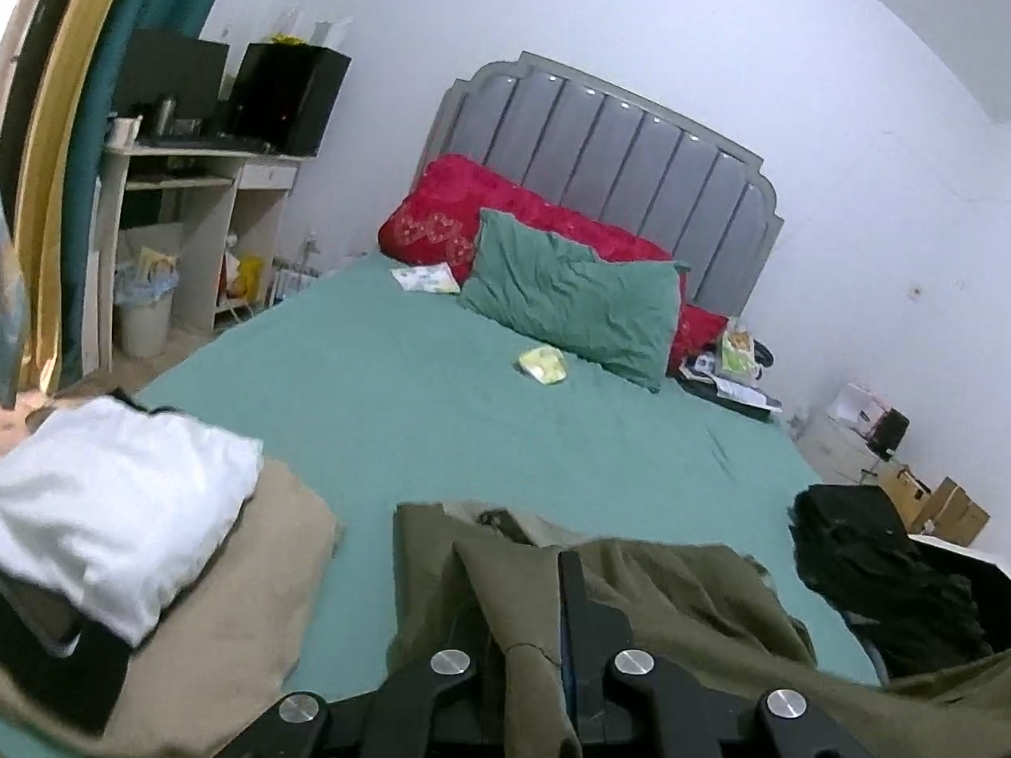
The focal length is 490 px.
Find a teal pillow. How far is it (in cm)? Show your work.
Position in the image: (545, 286)
Edge pixels: (473, 270), (675, 330)
Apparent size = sqrt((675 - 473)^2 + (330 - 270)^2) = 211 px
True size: about 57.7 cm
Depth = focal length * true size / apparent size = 490 * 57.7 / 211 = 134.0 cm
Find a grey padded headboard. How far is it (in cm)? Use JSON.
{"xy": [581, 141], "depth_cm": 158.7}
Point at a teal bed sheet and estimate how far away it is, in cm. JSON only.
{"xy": [385, 394], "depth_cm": 74.5}
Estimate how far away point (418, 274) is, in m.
1.311
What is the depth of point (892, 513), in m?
0.825
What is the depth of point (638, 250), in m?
1.497
